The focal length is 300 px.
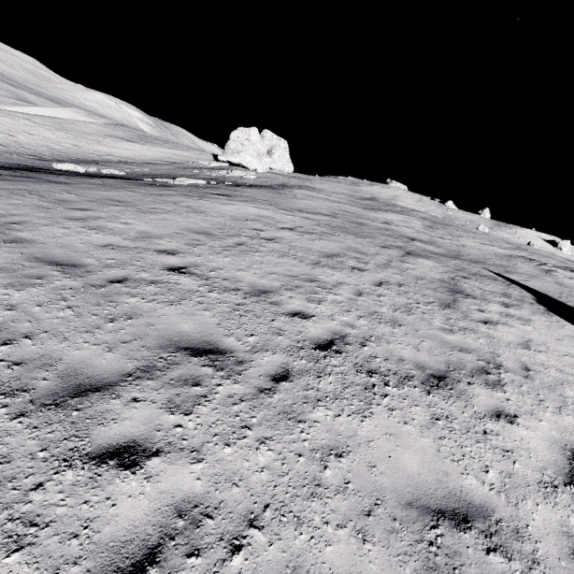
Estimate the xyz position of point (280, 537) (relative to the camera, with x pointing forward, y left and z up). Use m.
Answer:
(2.91, 0.06, -2.44)

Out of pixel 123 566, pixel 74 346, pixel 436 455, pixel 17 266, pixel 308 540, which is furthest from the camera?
pixel 17 266

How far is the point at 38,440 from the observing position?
319cm

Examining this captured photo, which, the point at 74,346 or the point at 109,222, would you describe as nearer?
the point at 74,346

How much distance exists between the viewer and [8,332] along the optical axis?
14.6 feet

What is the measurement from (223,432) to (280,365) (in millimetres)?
1581

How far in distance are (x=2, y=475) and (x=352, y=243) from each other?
11.9 metres

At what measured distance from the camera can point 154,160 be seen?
38752 mm

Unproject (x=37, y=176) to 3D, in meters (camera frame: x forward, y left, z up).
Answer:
(14.26, 11.78, 5.24)

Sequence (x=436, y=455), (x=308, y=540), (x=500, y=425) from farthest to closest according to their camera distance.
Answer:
(x=500, y=425), (x=436, y=455), (x=308, y=540)

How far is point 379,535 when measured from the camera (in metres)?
3.12

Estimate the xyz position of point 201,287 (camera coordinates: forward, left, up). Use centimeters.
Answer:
(685, 195, -1)

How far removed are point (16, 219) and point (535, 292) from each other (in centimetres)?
1889

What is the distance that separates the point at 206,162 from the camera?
42.0 m

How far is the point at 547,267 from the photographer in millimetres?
18554

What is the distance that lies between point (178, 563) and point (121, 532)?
1.89 ft

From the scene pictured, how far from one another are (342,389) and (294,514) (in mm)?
2114

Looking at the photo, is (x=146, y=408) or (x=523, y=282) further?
(x=523, y=282)

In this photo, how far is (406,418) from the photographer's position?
4670 mm

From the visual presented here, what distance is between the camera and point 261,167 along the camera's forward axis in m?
41.6

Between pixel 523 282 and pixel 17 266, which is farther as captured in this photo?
pixel 523 282

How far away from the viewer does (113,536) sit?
2.63m

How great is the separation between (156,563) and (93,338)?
328 cm
